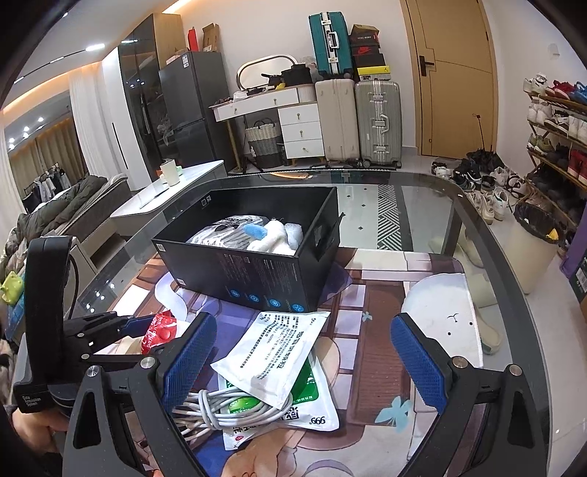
the printed mat at (374,300) distance from lens (cm) = 19.9
more distant of the green packet at (315,396) / point (426,143) = point (426,143)
point (378,426) camera distance (cm) = 11.3
estimated 3D distance, point (365,345) to the green packet at (315,396) (cm) = 6.0
point (393,100) z distance from camera (cm) = 126.9
